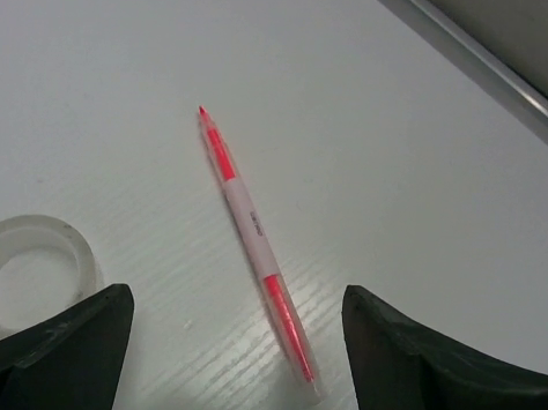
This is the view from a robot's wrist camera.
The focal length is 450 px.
Q1. Would the gripper have to move left or right to meet the red pen at (x=281, y=308)?
A1. That's right.

Q2. How close are the fingertips to the white tape roll, distance-wise? A rough figure will do.
A2. I estimate 9 centimetres.

